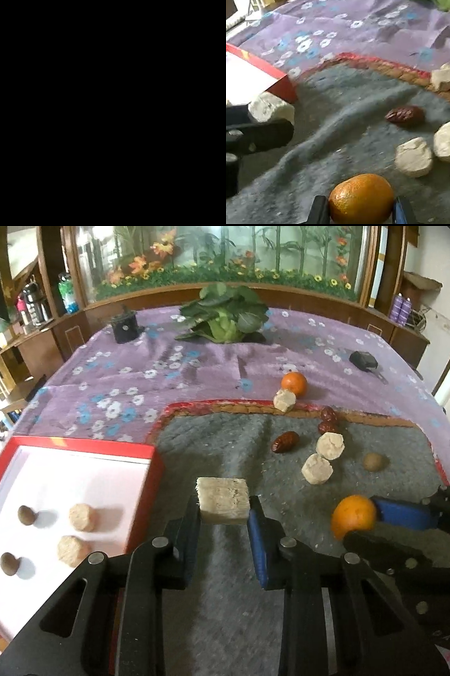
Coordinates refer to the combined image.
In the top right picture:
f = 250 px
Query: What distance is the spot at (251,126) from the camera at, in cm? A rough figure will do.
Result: Around 14 centimeters.
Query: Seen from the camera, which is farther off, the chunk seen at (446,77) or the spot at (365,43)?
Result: I think the spot at (365,43).
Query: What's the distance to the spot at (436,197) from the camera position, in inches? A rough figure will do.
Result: That's 6 inches.
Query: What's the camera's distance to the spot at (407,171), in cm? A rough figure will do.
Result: Maybe 17 centimeters.
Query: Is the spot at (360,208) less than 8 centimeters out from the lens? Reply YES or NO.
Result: NO
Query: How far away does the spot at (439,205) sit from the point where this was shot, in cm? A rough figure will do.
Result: Depth: 15 centimeters.
